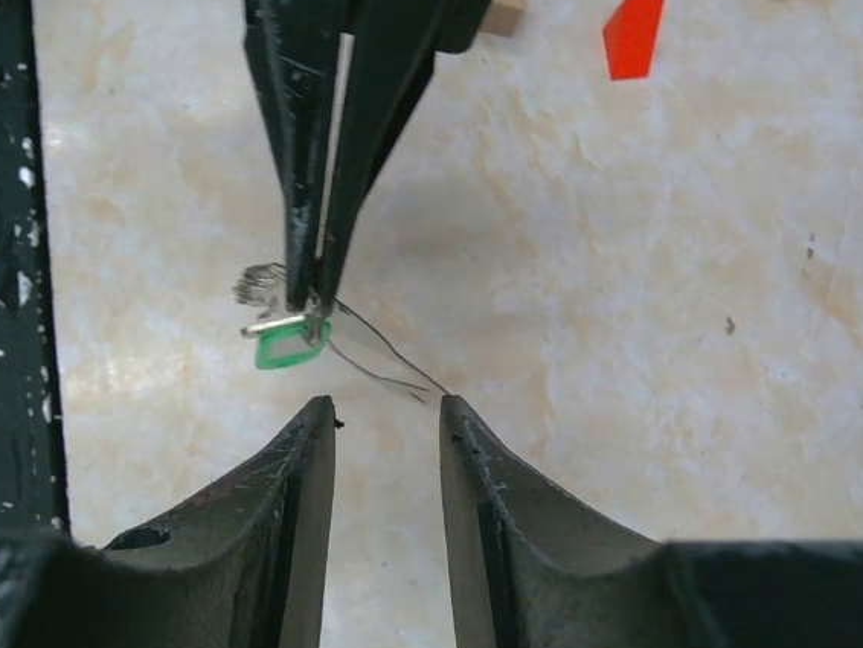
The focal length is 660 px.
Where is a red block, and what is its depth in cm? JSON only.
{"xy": [632, 26], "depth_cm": 38.7}
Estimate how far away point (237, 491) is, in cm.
9.1
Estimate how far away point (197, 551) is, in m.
0.07
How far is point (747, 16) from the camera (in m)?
0.43
